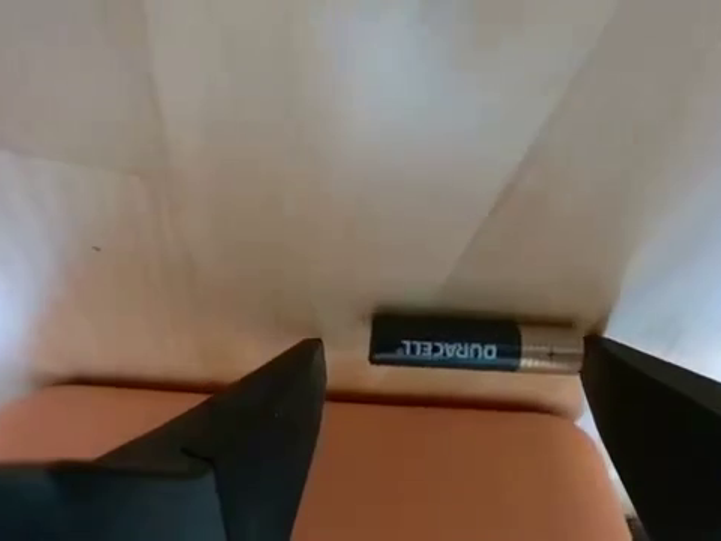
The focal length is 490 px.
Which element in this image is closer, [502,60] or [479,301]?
[502,60]

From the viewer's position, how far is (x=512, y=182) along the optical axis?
75 mm

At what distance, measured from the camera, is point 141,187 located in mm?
82

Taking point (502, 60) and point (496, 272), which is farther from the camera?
point (496, 272)

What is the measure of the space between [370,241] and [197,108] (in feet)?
0.11

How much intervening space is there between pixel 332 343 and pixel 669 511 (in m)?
0.07

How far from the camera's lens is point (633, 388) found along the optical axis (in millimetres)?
80

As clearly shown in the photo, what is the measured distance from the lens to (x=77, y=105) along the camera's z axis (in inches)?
2.77

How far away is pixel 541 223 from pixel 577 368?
0.129 ft

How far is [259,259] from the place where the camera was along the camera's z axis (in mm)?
94

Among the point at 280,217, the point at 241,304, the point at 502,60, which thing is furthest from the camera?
the point at 241,304

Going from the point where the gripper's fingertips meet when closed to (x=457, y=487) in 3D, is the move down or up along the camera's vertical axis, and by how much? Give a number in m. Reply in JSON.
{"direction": "down", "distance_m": 0.032}

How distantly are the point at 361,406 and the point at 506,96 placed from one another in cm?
8.8

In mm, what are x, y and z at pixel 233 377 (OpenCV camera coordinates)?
(-34, 29, 135)

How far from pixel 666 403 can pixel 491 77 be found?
0.185 ft

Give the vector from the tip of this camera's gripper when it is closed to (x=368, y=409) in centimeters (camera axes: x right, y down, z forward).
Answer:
(-1.8, 1.7, 1.9)

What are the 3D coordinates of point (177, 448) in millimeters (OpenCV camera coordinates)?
(-22, 22, 62)

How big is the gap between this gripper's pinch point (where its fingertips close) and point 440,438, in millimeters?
27

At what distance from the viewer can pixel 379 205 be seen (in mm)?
80

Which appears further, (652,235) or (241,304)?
(241,304)

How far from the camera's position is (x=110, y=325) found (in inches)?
4.67

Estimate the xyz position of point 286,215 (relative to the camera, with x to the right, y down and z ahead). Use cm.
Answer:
(-1.2, -0.9, 8.4)

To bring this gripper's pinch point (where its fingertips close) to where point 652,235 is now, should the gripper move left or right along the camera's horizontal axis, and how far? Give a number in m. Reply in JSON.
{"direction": "right", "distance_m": 0.031}

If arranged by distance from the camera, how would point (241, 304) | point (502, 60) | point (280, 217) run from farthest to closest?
point (241, 304) > point (280, 217) > point (502, 60)

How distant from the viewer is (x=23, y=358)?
0.444 feet

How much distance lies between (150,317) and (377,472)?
6.3 cm

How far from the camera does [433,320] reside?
0.334 ft
